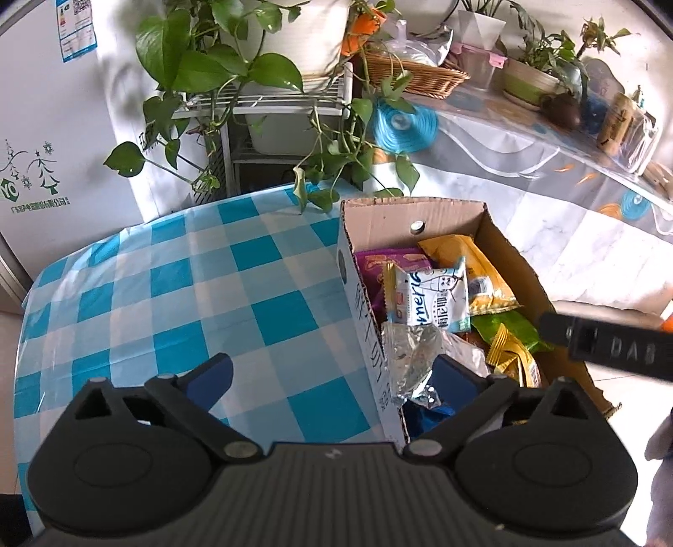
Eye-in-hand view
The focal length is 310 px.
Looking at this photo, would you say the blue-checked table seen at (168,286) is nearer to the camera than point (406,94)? yes
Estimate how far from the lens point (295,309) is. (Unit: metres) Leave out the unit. 0.326
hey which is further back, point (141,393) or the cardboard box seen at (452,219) cardboard box seen at (452,219)
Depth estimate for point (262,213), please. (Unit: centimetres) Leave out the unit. 44.9
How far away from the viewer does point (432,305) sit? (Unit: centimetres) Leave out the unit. 25.3
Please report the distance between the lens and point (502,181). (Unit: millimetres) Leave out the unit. 475
